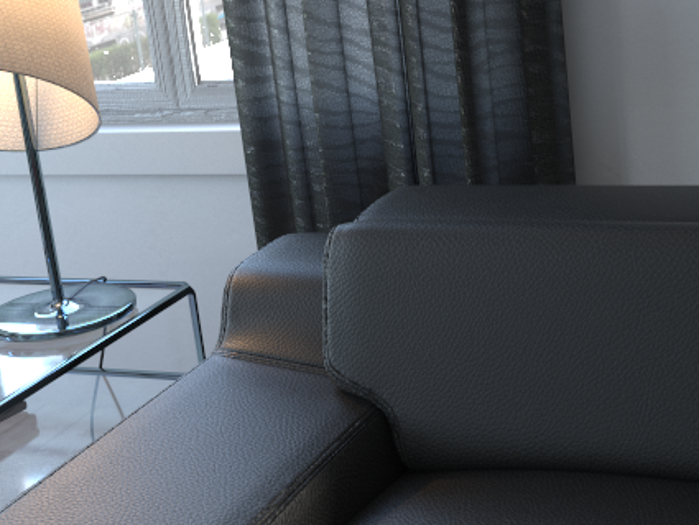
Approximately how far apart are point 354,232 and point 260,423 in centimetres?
27

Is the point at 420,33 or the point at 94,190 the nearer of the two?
the point at 420,33

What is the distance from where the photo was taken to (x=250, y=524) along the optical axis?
1.63m

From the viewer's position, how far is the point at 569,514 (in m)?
1.66

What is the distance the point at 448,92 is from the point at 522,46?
0.14 meters

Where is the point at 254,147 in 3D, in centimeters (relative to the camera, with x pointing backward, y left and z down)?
(-259, 17, -20)

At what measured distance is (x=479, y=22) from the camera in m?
2.34

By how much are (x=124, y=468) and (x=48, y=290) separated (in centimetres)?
80

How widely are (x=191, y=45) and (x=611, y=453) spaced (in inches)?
52.7

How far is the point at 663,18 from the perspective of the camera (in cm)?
232

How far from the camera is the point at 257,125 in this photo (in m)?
2.58

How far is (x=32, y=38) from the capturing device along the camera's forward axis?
2086mm

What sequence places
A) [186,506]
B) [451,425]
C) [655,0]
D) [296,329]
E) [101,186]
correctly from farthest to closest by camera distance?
[101,186] → [655,0] → [296,329] → [451,425] → [186,506]

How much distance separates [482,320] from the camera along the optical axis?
5.99 feet

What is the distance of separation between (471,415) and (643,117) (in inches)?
30.5

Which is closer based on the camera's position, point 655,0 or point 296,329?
point 296,329

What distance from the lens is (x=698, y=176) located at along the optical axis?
238cm

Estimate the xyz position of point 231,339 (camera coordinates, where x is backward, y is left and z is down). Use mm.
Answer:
(-2073, 166, 108)

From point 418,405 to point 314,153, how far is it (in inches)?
31.6

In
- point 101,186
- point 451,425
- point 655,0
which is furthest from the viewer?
point 101,186

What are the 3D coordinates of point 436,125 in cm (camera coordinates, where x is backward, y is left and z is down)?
(-241, -14, -23)

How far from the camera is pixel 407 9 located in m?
2.35
